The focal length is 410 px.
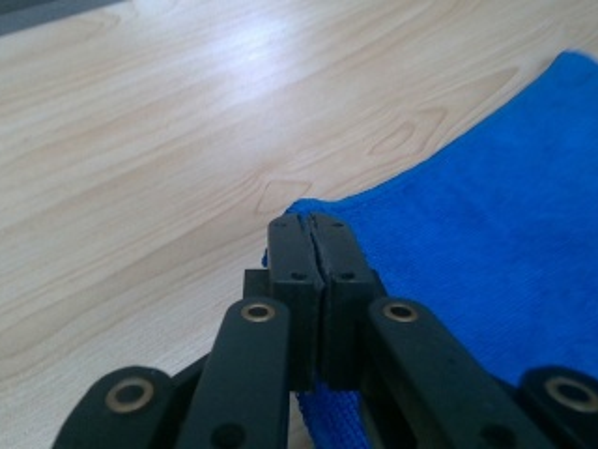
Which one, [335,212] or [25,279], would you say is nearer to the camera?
[25,279]

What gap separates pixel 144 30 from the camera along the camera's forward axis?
0.242 metres

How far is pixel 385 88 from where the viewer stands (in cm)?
24.0

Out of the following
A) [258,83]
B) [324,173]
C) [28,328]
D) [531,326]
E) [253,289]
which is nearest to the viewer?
[253,289]

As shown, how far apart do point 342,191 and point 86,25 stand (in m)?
0.191

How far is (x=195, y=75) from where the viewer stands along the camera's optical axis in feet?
0.739

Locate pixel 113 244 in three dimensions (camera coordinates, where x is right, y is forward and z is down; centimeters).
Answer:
(-7.7, 16.2, 0.8)

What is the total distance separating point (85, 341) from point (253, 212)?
0.084 meters

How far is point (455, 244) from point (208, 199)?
11.2 centimetres

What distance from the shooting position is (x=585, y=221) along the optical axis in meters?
0.202

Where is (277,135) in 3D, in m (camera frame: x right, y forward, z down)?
(-0.012, 0.208, -0.046)

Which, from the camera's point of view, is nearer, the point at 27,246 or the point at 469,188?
the point at 27,246

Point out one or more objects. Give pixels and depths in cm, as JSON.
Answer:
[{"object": "cloth", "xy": [524, 232], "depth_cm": 19.5}]

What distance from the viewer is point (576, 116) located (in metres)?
0.242

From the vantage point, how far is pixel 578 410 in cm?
5.8

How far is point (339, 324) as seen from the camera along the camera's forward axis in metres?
0.083

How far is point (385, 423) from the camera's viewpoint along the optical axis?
0.070 m

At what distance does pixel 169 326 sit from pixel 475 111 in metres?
0.202
